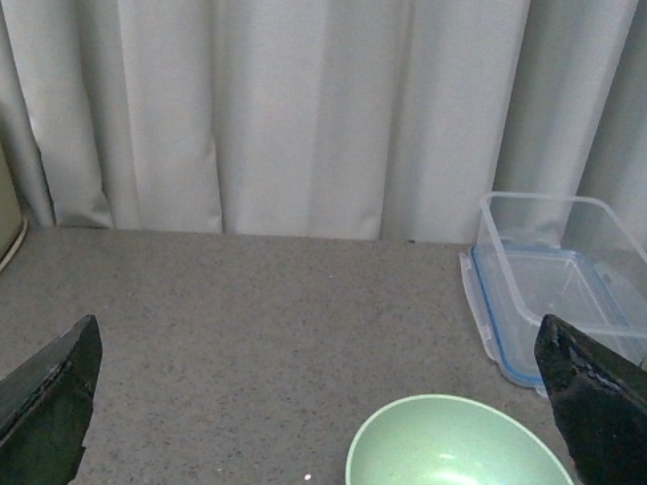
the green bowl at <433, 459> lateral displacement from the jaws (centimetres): 11.0 to the right
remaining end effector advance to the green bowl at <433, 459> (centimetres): 15.7
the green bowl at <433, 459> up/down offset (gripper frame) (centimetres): 26.6 down
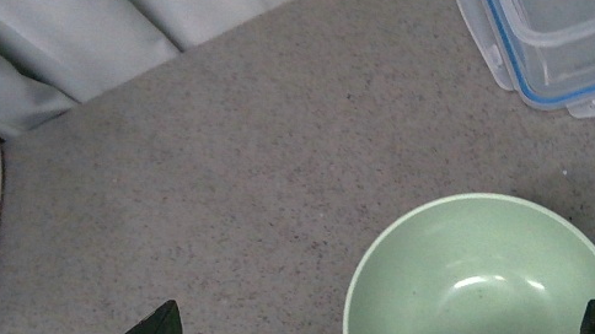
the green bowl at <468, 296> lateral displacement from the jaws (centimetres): 7.3 to the right
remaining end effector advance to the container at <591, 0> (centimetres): 29.0
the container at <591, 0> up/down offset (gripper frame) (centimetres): 2.4 up
